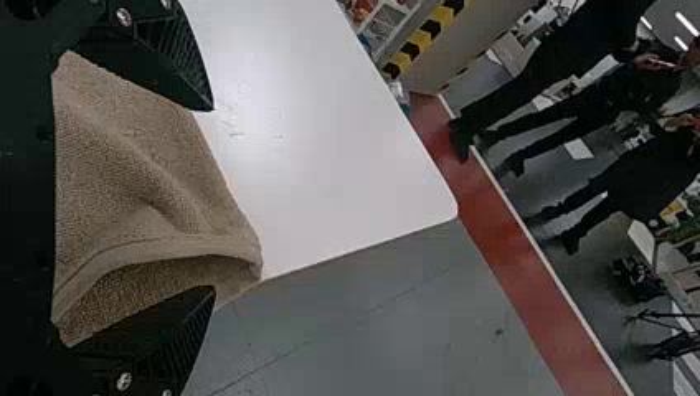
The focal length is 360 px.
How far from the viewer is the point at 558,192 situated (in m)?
4.04

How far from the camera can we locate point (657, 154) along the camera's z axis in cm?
258.3

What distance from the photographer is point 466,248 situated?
214.1 cm

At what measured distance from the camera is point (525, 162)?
3828 millimetres

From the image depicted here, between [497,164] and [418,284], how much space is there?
1993mm

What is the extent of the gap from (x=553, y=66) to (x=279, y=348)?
7.985 feet

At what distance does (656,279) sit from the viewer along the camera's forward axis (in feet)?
12.53

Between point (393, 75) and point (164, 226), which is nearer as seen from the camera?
point (164, 226)

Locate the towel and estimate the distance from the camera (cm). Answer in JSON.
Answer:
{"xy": [136, 174], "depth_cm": 24.1}

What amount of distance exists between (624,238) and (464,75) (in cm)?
319.9

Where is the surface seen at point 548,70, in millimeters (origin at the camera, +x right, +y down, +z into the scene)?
(1314, -860, 2417)

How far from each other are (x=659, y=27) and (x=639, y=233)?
6.27m

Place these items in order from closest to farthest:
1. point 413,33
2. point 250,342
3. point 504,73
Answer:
point 250,342 → point 413,33 → point 504,73

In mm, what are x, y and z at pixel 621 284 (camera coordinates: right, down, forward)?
(2762, 915, 3685)

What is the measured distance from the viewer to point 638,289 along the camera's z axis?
12.031 feet

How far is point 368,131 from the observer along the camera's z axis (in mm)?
477

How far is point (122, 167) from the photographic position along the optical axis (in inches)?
9.35

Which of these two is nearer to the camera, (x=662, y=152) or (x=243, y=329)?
(x=243, y=329)
